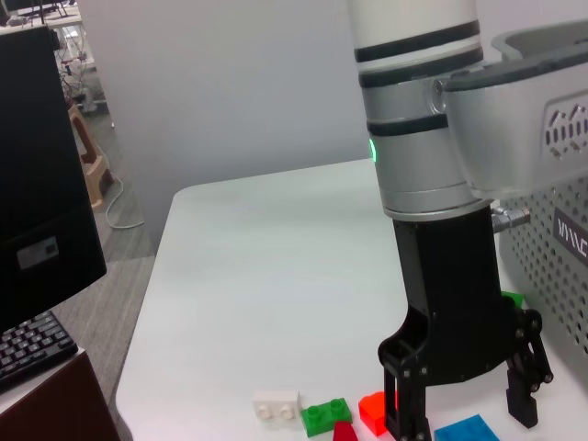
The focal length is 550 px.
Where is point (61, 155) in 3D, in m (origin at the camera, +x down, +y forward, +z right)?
(-0.083, 0.678, -0.288)

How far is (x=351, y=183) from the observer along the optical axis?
0.686 meters

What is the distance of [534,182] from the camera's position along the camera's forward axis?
0.236 meters

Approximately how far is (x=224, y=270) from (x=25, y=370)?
36.0 centimetres

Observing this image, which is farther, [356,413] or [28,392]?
[28,392]

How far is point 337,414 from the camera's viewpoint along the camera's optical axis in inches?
14.29

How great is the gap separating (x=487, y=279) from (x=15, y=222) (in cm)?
56.8

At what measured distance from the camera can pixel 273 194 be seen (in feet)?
2.272

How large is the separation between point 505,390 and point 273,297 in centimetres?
21.0

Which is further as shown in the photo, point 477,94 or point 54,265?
point 54,265

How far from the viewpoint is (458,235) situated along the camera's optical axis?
0.269 metres

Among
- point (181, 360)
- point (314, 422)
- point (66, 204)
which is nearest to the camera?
point (314, 422)

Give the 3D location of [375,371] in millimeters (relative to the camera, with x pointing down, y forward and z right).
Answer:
(107, 403, 55)

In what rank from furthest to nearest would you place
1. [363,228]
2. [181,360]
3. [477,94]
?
1. [363,228]
2. [181,360]
3. [477,94]

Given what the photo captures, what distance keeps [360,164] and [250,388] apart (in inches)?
15.62

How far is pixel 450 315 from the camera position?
280 millimetres

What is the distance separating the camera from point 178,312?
19.75 inches

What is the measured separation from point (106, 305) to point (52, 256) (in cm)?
115.0

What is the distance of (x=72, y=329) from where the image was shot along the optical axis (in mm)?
1713

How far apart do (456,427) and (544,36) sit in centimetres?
30.5

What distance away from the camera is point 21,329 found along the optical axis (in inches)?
31.62

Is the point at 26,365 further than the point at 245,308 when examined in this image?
Yes

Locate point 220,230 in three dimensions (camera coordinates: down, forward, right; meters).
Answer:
(0.007, 0.630, -0.090)
